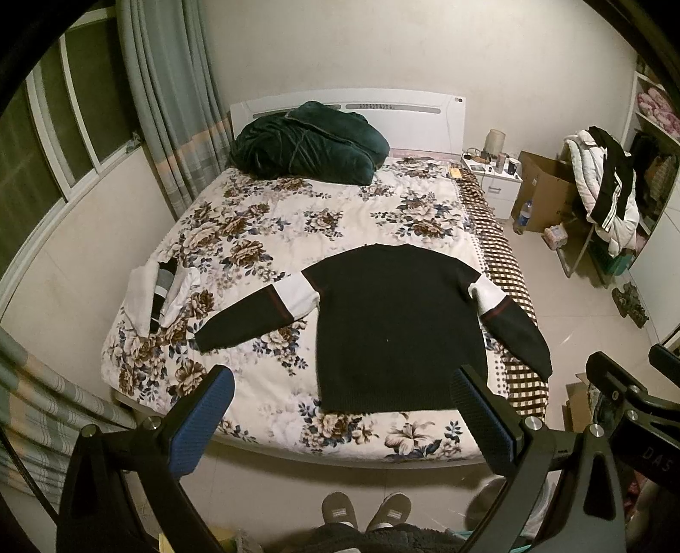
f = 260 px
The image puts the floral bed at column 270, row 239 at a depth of 110 cm.
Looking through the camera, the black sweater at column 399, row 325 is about 77 cm away.
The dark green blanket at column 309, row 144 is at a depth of 136 cm.
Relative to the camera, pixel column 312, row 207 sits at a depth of 125 cm.
